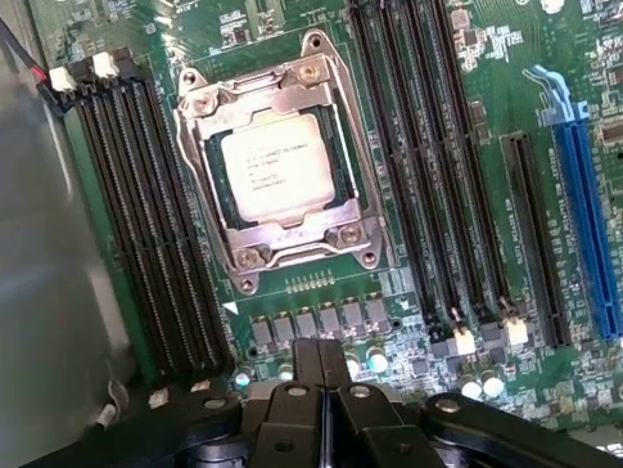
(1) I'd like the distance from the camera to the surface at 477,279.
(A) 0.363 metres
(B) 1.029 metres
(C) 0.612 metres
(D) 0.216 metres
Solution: D
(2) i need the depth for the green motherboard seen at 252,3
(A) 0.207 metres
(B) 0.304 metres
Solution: A
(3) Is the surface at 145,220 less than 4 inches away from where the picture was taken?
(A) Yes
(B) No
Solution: B
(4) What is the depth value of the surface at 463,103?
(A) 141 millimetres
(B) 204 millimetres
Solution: B
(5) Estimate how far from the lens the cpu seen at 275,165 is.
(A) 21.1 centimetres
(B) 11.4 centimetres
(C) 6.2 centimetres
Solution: A
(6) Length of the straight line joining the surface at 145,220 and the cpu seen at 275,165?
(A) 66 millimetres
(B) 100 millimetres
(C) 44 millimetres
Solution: A
